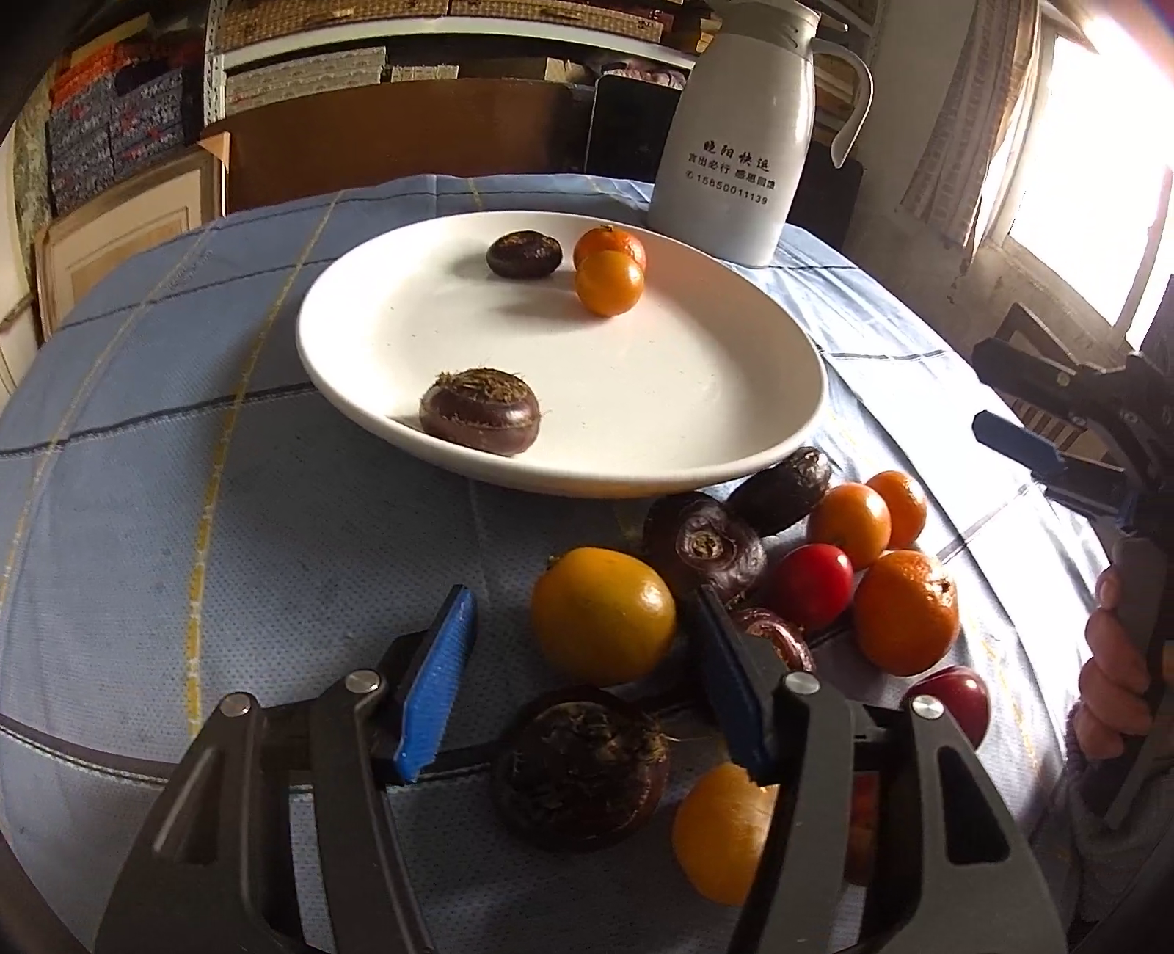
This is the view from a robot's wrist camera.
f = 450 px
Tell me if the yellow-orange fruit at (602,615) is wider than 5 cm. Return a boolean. false
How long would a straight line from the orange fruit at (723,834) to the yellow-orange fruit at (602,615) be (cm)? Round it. 6
